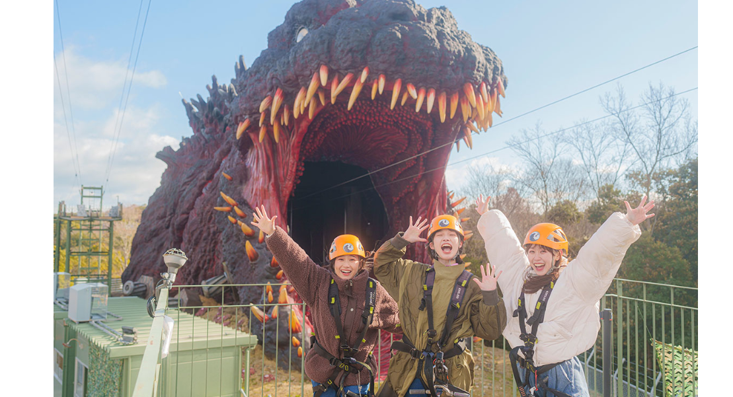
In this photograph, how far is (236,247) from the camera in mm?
5990

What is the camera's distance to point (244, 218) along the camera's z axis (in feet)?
19.5

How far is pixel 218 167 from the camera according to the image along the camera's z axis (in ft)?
24.6

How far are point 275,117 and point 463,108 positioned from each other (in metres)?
2.32

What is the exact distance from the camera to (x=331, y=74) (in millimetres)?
5145

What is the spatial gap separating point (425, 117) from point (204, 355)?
13.2ft

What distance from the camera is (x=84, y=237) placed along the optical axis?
10466 mm

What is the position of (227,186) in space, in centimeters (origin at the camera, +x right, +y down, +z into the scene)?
(-196, -17, 631)

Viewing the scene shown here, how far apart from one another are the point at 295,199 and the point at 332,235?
1.25 metres

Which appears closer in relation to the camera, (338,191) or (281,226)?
(281,226)

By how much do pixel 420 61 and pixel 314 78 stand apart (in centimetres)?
121

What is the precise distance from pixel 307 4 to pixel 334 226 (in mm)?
4945

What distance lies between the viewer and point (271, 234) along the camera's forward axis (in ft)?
8.04

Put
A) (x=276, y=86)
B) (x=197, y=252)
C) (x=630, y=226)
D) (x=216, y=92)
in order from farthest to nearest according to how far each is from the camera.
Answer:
(x=216, y=92) > (x=197, y=252) > (x=276, y=86) > (x=630, y=226)

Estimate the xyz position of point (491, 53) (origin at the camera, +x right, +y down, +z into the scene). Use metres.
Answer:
(1.54, -1.79, 5.48)

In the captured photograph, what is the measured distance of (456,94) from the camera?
5.09 meters

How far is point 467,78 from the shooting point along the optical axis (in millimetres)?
5084

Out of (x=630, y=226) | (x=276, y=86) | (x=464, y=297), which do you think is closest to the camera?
(x=630, y=226)

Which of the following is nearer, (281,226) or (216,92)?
(281,226)

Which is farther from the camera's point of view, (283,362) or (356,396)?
(283,362)

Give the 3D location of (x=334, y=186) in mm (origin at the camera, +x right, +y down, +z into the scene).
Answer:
(-613, -226, 8491)

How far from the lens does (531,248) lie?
90.1 inches

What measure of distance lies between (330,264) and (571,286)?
151 centimetres
